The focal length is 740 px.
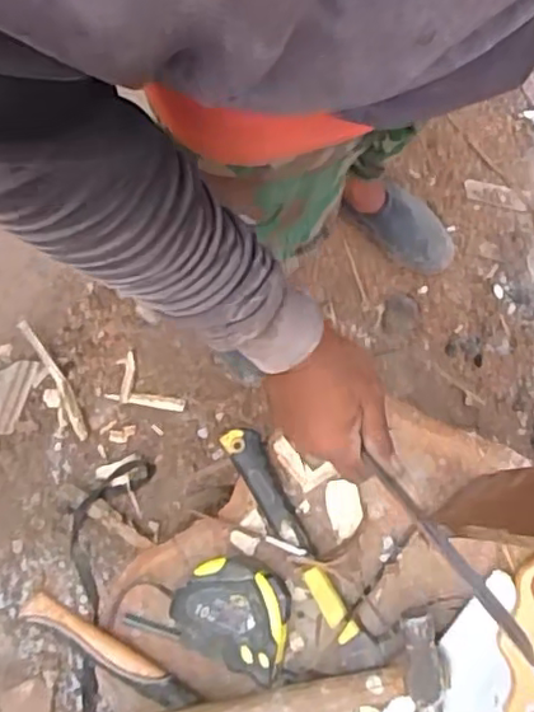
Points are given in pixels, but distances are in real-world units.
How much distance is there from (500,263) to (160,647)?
86.3 cm

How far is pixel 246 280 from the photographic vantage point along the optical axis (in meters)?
0.526

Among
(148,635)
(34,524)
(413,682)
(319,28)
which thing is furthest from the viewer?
(34,524)

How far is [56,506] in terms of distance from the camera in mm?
1345

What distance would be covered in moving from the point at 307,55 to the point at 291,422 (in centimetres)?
30.4

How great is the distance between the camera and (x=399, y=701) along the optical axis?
0.691 metres

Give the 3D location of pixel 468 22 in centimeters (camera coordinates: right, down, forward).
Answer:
(9.7, -16.1, 33.1)

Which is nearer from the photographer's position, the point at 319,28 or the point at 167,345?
the point at 319,28

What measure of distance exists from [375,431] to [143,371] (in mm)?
844

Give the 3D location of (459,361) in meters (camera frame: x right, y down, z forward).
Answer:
(0.345, 0.008, 1.278)

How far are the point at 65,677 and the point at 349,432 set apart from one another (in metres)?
0.933

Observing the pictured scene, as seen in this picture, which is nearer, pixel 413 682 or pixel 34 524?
pixel 413 682

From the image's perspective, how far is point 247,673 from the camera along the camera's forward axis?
26.81 inches

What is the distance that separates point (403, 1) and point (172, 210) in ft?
0.709

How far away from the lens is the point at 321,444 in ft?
1.893

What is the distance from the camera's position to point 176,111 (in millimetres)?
558

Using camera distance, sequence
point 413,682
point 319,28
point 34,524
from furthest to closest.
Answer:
point 34,524 > point 413,682 > point 319,28

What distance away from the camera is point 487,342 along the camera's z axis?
50.28 inches

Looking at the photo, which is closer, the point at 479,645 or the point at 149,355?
the point at 479,645

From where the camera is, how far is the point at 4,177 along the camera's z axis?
0.405 meters

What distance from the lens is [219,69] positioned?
14.35 inches

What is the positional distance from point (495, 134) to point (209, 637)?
3.380ft

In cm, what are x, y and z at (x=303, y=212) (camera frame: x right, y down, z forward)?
(3.8, -14.4, 72.3)
